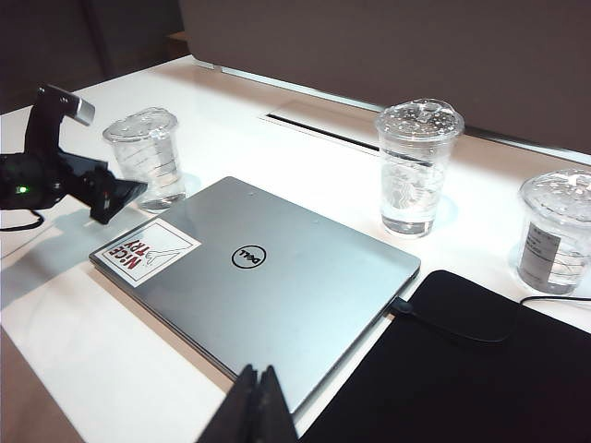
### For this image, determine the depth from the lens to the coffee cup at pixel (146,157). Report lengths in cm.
55 centimetres.

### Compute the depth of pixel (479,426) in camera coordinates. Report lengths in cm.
33 centimetres.

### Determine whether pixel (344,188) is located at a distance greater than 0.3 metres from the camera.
Yes.

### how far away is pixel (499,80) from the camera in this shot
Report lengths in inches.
26 inches.

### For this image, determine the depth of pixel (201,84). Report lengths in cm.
105 centimetres.

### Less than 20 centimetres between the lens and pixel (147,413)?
No.

